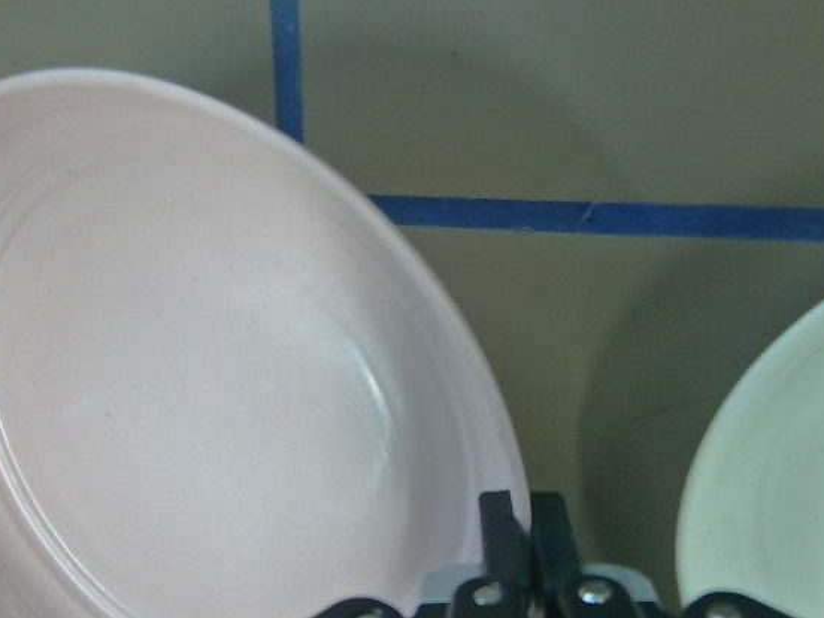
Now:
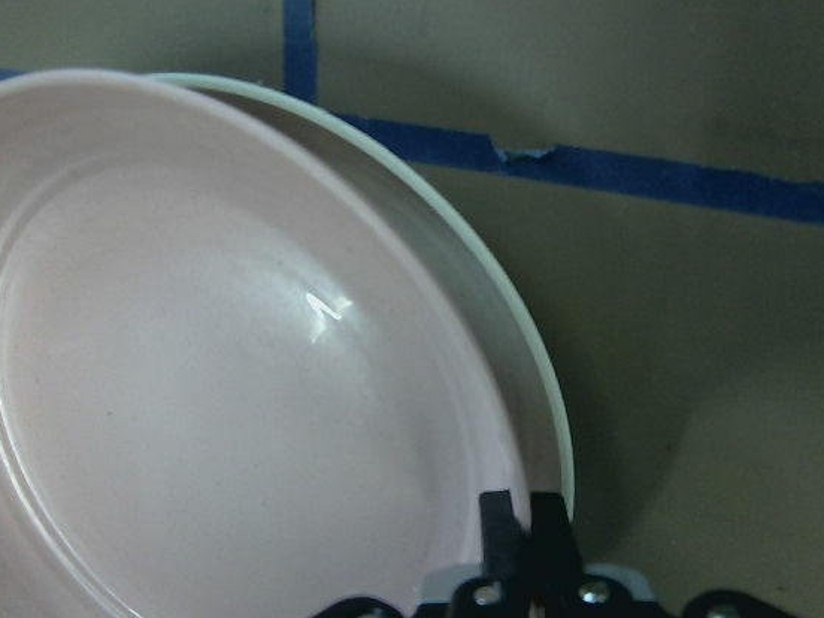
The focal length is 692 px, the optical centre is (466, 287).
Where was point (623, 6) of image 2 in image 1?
out of view
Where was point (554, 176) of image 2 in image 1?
out of view
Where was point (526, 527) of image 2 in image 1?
on the gripper
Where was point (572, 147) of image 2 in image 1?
out of view
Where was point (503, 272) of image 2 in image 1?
out of view
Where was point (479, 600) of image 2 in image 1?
on the gripper
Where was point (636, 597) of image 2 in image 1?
on the gripper
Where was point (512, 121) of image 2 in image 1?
out of view
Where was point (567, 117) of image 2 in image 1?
out of view
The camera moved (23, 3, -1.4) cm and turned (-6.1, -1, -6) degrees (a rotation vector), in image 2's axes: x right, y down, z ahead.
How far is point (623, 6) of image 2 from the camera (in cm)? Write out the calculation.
In image 1: out of view, so can't triangulate
Depth by eye: about 15.8 cm
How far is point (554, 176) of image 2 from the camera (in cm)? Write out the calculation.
In image 1: out of view, so can't triangulate
Depth by eye: about 17.5 cm
